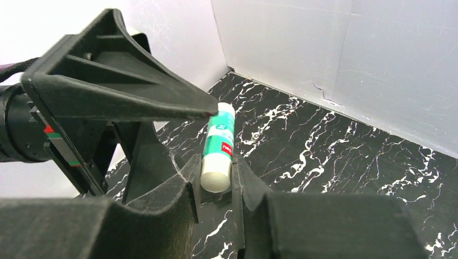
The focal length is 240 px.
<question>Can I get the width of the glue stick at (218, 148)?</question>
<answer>18 mm</answer>
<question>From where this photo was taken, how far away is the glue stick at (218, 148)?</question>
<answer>141 mm</answer>
